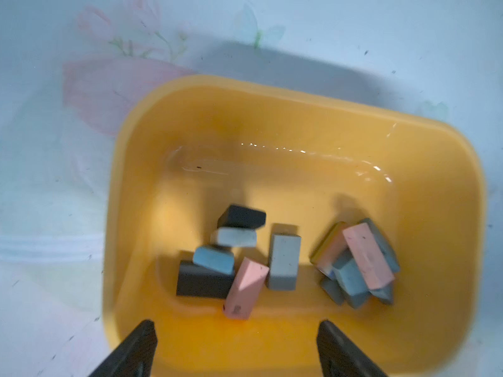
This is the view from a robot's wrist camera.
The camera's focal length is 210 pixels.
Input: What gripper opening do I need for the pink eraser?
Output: Looks like 23 millimeters.
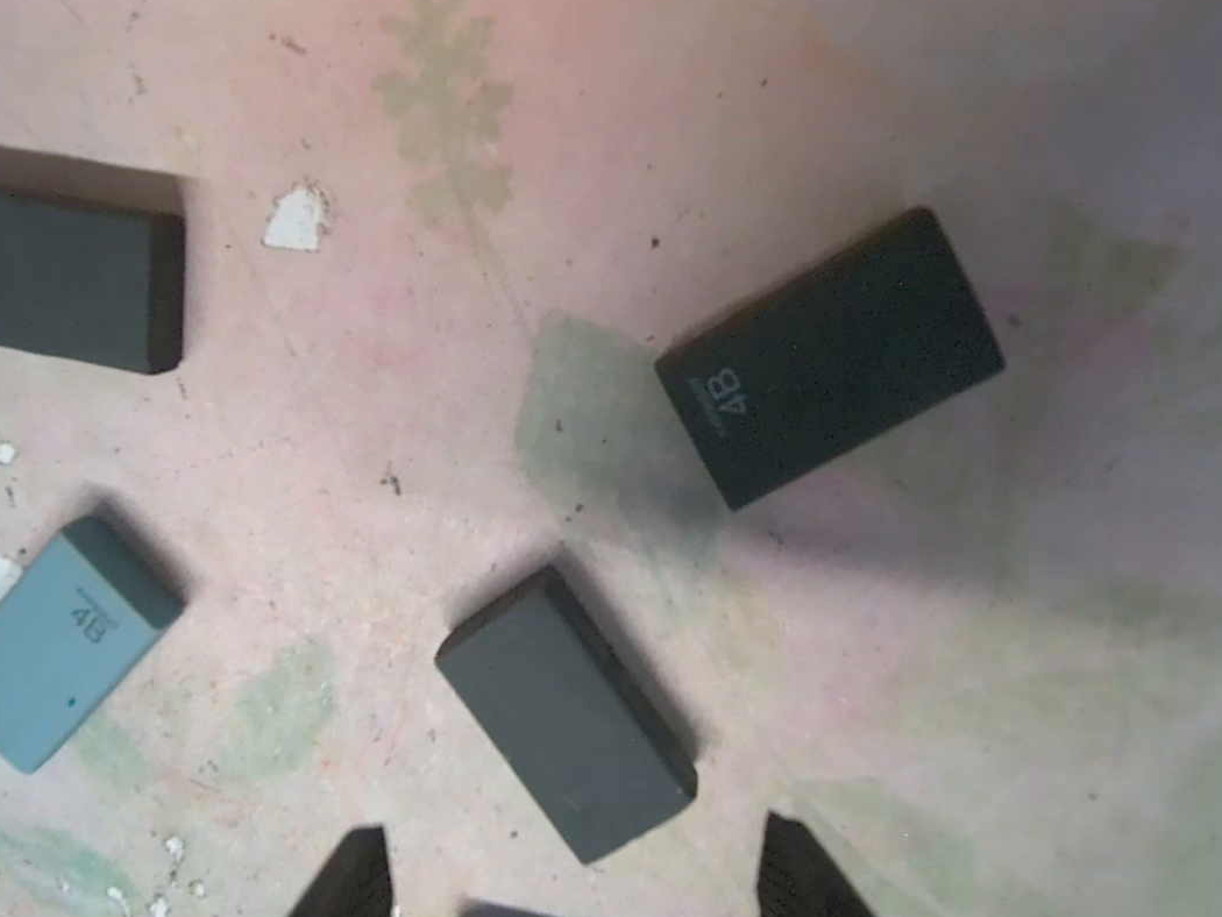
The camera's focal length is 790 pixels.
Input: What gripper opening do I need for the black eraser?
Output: Looks like 26 millimeters.
